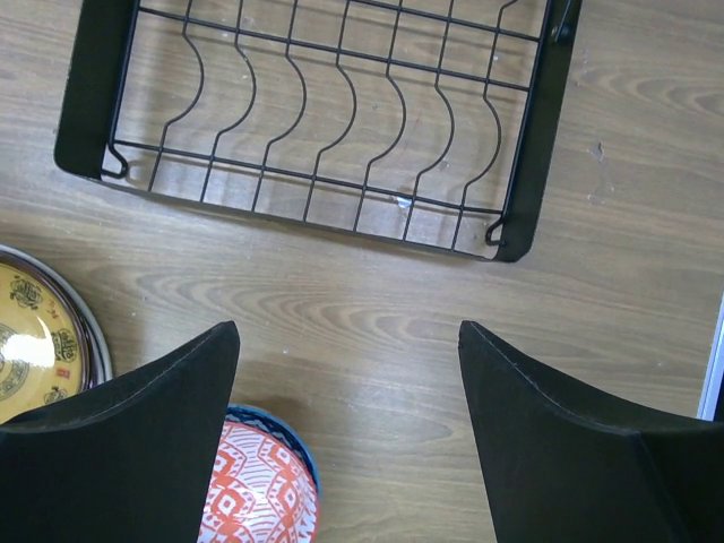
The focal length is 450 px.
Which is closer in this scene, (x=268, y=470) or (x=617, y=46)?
(x=268, y=470)

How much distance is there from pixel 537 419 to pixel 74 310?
30.1 centimetres

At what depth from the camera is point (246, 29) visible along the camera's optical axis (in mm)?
322

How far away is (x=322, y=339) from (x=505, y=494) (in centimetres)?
24.2

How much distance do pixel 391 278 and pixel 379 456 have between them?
0.137 m

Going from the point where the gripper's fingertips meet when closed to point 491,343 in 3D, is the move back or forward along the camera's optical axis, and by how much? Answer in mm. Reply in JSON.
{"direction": "back", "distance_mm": 30}

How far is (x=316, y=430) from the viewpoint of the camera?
1.108ft

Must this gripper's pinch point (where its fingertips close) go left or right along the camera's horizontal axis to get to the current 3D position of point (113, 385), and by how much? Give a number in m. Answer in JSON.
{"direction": "left", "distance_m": 0.047}

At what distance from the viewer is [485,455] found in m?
0.118

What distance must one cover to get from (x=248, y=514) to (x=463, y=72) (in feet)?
1.168

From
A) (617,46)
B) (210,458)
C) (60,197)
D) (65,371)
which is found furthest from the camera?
(617,46)

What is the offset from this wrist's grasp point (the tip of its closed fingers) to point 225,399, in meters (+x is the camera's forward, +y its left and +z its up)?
(-0.014, 0.036, -0.019)

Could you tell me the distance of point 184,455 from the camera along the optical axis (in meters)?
0.106

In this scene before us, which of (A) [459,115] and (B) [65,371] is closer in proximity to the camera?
(B) [65,371]

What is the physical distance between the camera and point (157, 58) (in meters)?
0.319

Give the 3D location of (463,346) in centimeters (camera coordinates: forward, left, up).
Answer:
(14.4, -3.2, -2.4)

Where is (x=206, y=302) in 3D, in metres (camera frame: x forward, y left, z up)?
(0.329, 0.118, -0.021)

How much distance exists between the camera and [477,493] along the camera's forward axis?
1.140 ft

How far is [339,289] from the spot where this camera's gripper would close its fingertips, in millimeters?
186

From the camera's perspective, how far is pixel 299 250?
0.332 metres

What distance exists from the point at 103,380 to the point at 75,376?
0.018m

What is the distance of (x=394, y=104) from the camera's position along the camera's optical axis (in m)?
0.331

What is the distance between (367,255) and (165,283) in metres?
0.150

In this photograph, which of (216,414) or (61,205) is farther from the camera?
(61,205)

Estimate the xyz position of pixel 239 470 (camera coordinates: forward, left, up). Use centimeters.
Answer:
(30.9, 8.8, -13.7)

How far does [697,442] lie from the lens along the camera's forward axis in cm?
4.3

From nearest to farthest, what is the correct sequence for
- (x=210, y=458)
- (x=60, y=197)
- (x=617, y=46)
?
1. (x=210, y=458)
2. (x=60, y=197)
3. (x=617, y=46)
